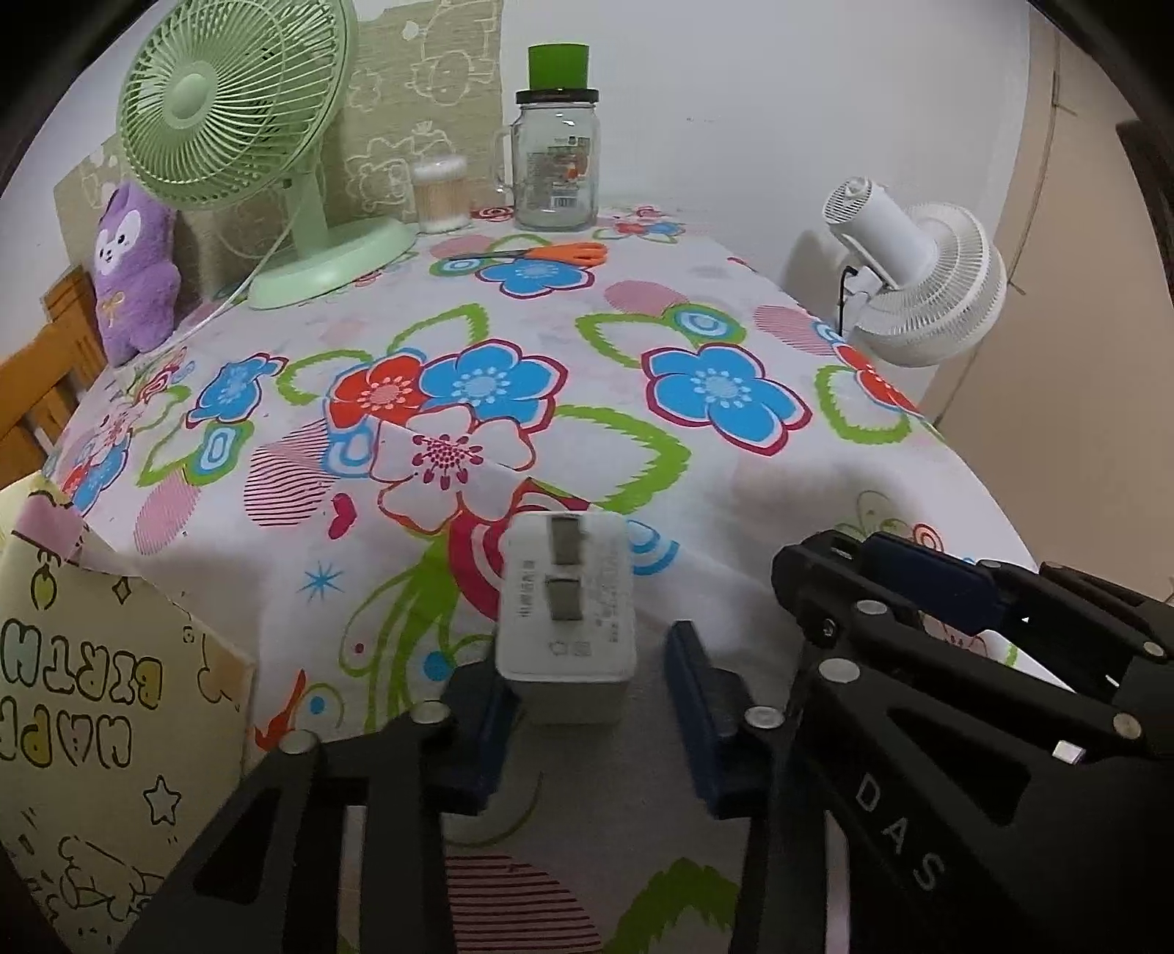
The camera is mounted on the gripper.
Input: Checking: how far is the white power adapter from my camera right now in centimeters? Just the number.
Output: 8.6
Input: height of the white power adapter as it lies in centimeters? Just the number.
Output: 4.7
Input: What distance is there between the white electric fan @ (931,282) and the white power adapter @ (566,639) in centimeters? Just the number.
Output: 65.2
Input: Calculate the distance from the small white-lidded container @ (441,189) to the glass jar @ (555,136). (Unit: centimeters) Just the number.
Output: 12.7
